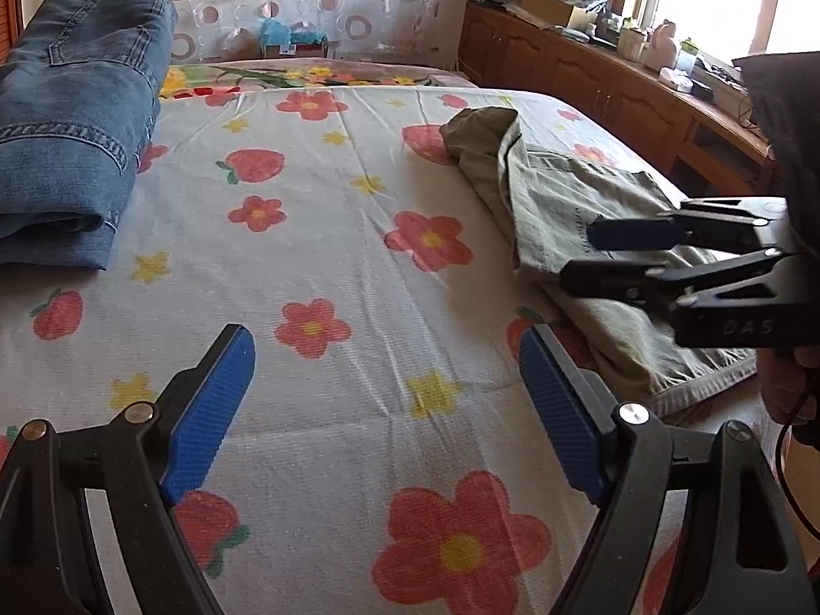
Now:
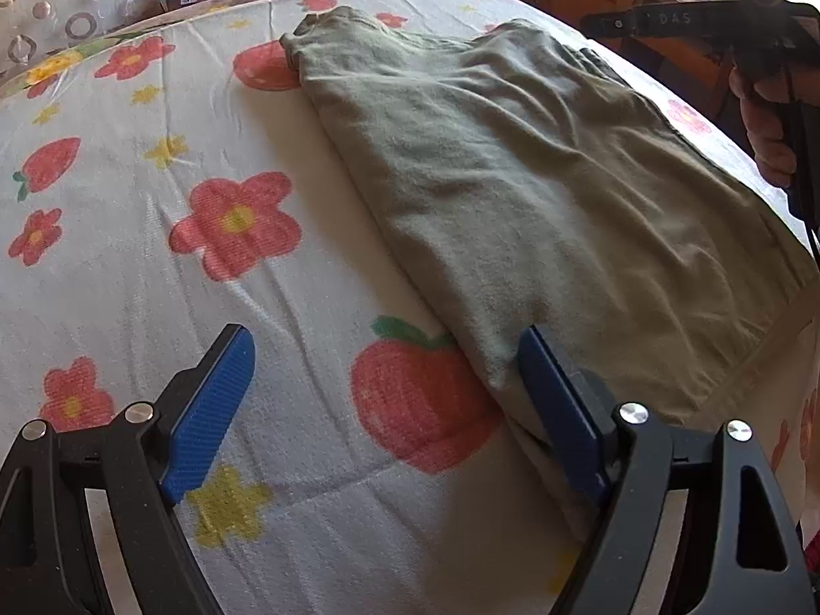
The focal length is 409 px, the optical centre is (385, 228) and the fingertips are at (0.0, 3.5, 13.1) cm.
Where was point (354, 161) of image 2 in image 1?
[503, 222]
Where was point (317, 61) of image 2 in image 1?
[474, 152]
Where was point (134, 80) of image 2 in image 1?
[319, 123]
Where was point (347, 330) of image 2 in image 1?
[502, 310]
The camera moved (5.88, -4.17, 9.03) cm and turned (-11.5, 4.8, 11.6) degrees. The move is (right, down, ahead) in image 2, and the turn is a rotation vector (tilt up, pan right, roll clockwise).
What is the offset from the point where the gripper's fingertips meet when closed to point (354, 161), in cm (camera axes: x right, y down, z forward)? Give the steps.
Match in image 1: (503, 222)
Lens distortion: small
Without the rotation = (503, 222) rotated by (11.5, -4.8, -11.6) degrees = (458, 119)
Parallax in x = 458 − 354 = 104 px
Pixels from centre = 458 − 385 = 73 px
Depth = (focal length × move right − pixels from centre × move ahead) / parallax = (409 × 5.88 − 73 × 9.03) / 104 = (2404.92 − 659.19) / 104 = 1745.73 / 104 = 16.8 cm
Right of the camera = (x − centre x) × depth / focal length = (354 − 385) × 16.8 / 409 = -1.3 cm
Down from the camera = (y − centre y) × depth / focal length = (161 − 228) × 16.8 / 409 = -2.8 cm
From the fingertips = (right, down, depth) − fingertips = (-1.3, -2.8, 16.8) − (0.0, 3.5, 13.1) = (-1.3, -6.3, 3.7) cm
Would the fingertips close on that exact spot? no
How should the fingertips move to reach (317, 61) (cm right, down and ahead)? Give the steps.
Match in image 1: (474, 152)
Lens distortion: too large to triangulate
Estimated depth ≈ 20.7 cm
Right of the camera ≈ -3.7 cm
Down from the camera ≈ -9.1 cm
From the fingertips = (right, down, depth) − fingertips = (-3.7, -9.1, 20.7) − (0.0, 3.5, 13.1) = (-3.7, -12.6, 7.6) cm
Would the fingertips close on that exact spot? no
